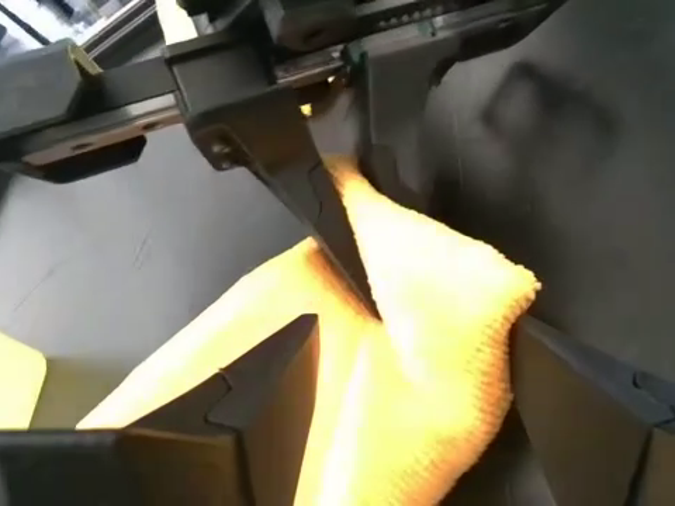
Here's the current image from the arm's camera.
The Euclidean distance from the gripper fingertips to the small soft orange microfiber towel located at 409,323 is 1.3 centimetres.
